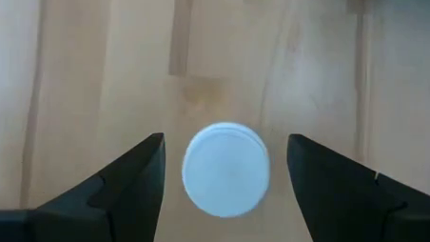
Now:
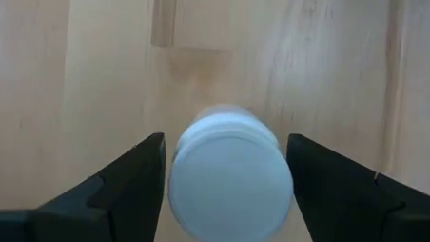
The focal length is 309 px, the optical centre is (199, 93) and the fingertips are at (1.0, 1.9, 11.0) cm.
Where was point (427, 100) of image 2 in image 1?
[392, 115]
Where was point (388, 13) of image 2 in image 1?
[355, 47]
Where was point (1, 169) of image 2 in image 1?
[49, 174]
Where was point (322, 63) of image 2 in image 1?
[304, 87]
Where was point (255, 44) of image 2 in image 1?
[250, 73]
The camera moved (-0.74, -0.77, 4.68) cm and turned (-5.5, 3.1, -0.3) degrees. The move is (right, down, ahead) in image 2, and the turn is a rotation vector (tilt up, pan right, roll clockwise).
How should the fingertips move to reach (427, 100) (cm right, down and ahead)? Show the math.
In image 1: (392, 115)
Lens distortion: small
With the camera's turn undone = (392, 115) rotated by (5.5, -3.1, 0.3) degrees = (369, 86)
Parallax in x = 369 - 427 = -58 px
Pixels from centre = 369 - 199 = 170 px
Depth = (focal length * move right - pixels from centre * move ahead) / parallax = (309 * (-0.74) - 170 * 4.68) / (-58) = (-228.66 - 795.6) / (-58) = -1024.26 / (-58) = 17.7 cm
Right of the camera: about 13.3 cm
Down from the camera: about 0.4 cm
Offset = (right, down, depth) - fingertips = (13.3, 0.4, 17.7) - (1.0, 1.9, 11.0) = (12.3, -1.5, 6.7) cm
Between the fingers? no
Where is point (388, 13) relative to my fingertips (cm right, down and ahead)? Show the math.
In image 1: (355, 47)
Lens distortion: small
With the camera's turn undone = (355, 47) rotated by (5.5, -3.1, 0.3) degrees = (338, 19)
Parallax in x = 338 - 388 = -50 px
Pixels from centre = 338 - 199 = 139 px
Depth = (focal length * move right - pixels from centre * move ahead) / parallax = (309 * (-0.74) - 139 * 4.68) / (-50) = (-228.66 - 650.52) / (-50) = -879.18 / (-50) = 17.6 cm
Right of the camera = (x - centre x) * depth / focal length = (388 - 199) * 17.6 / 309 = 10.8 cm
Down from the camera = (y - centre y) * depth / focal length = (13 - 93) * 17.6 / 309 = -4.6 cm
Offset = (right, down, depth) - fingertips = (10.8, -4.6, 17.6) - (1.0, 1.9, 11.0) = (9.8, -6.5, 6.6) cm
Between the fingers? no
